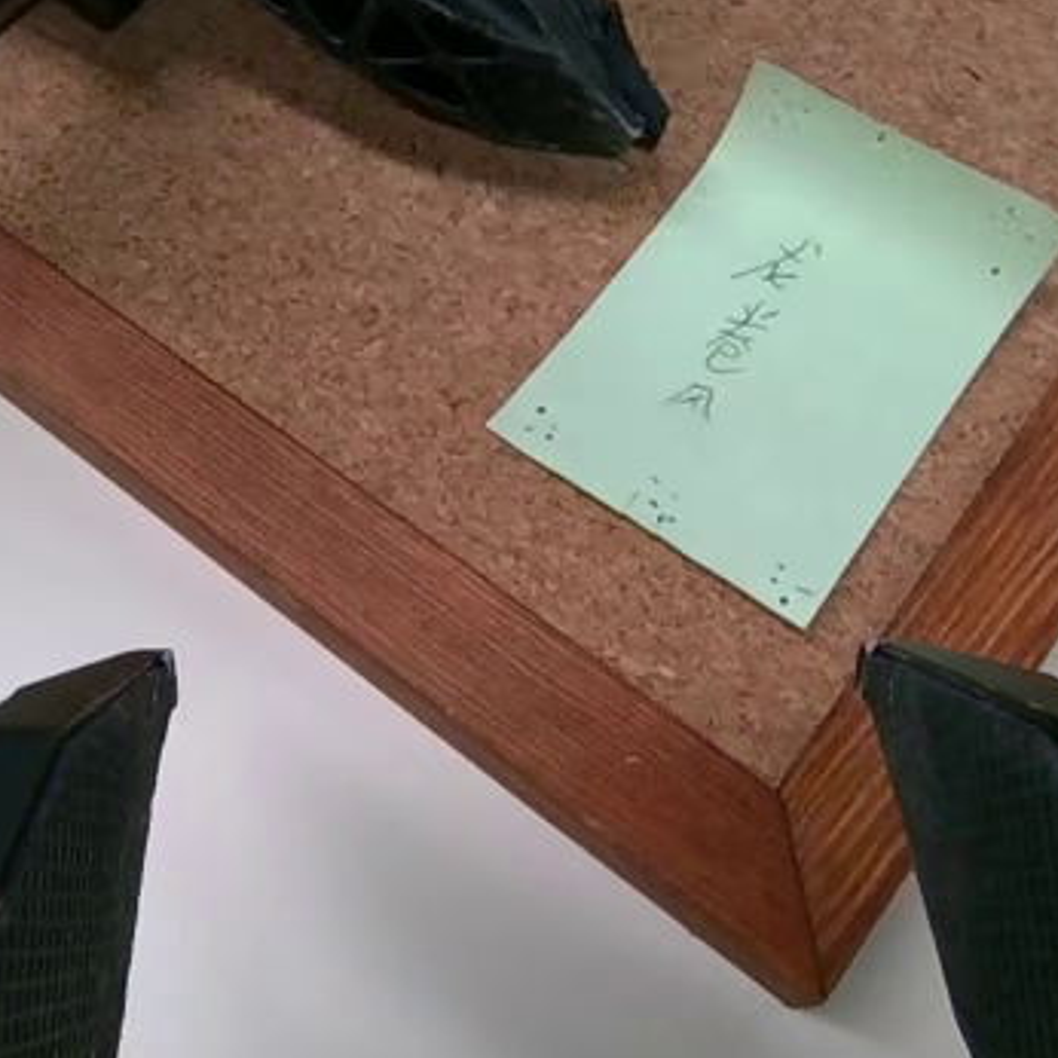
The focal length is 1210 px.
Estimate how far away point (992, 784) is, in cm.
8.3
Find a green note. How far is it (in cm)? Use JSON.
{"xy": [750, 392], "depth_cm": 16.9}
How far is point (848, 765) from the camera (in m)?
0.149
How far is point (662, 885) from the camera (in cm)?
14.8
